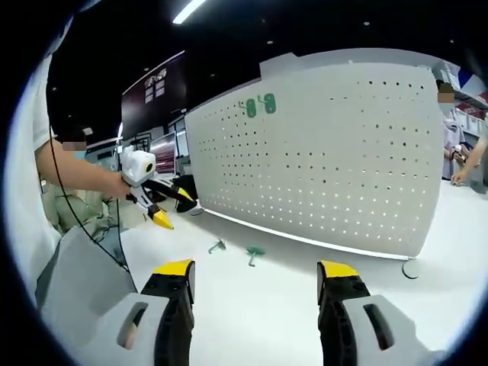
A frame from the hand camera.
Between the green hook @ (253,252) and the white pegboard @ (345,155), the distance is 27.4 cm.
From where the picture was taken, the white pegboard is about 24.7 cm away.
